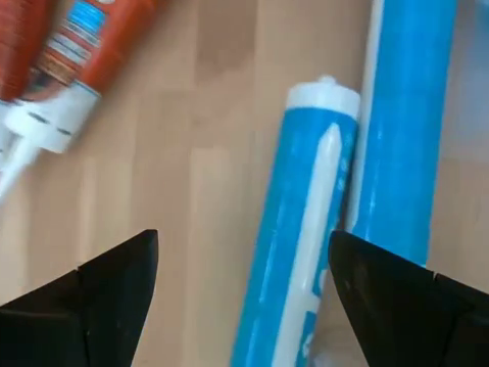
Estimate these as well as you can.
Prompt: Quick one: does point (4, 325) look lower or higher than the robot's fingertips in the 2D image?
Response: Lower.

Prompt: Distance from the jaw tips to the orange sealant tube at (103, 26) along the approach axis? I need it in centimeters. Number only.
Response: 16.2

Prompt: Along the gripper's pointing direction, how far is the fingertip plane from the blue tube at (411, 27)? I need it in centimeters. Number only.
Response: 11.7

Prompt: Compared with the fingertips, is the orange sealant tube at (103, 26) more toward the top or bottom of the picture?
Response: Top.

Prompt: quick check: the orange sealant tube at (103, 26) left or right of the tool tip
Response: left

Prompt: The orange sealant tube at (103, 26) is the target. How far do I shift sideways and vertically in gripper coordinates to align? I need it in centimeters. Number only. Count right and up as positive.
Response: (-9.1, 8.3)

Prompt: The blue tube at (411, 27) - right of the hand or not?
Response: Yes.

